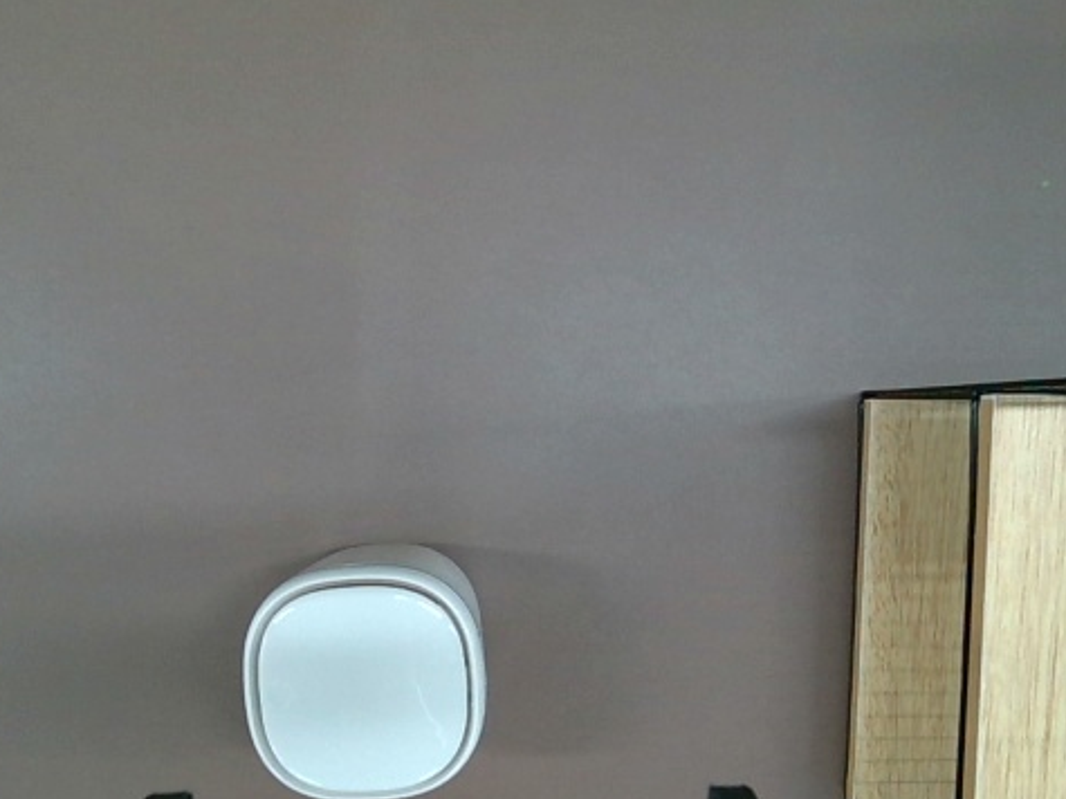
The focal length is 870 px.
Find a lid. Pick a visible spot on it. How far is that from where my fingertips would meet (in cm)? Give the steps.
Where the fingertips would meet: pixel (460, 783), depth ~ 15.5 cm
Lid: pixel (362, 676), depth ~ 47.4 cm
Forward = object depth - fingertip depth = 47.4 - 15.5 = 31.9 cm
Right of the fingertips ~ -7.4 cm
Down from the fingertips ~ 5.1 cm
Straight-line distance = sqrt(forward**2 + right**2 + down**2) = sqrt(31.9**2 + (-7.4)**2 + 5.1**2) = 33.1 cm
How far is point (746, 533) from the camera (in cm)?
61.1
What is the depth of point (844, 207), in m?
0.594
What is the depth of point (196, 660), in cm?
61.3
